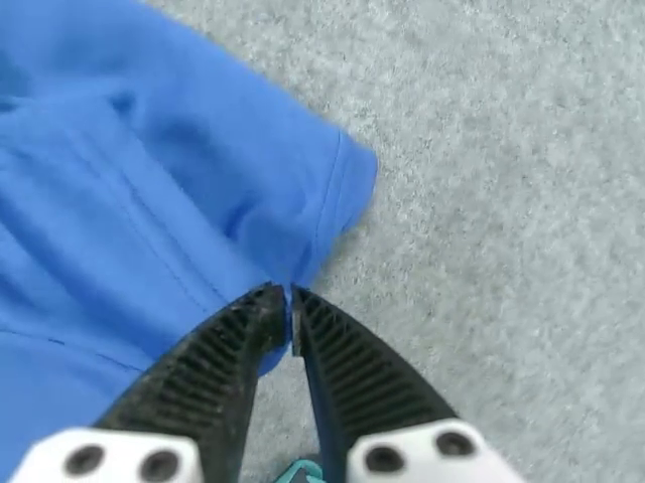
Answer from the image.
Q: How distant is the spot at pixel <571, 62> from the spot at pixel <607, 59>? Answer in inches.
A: 1.1in or so.
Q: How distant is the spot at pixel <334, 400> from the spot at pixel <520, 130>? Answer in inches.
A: 9.2in or so.
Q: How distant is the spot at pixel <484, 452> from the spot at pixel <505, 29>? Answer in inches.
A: 10.0in or so.
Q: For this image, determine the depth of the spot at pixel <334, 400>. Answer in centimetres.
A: I'd estimate 9.2cm.
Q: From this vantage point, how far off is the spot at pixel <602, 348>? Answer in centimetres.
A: The spot at pixel <602, 348> sits about 29.9cm away.
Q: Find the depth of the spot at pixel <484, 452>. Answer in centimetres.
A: I'd say 7.5cm.
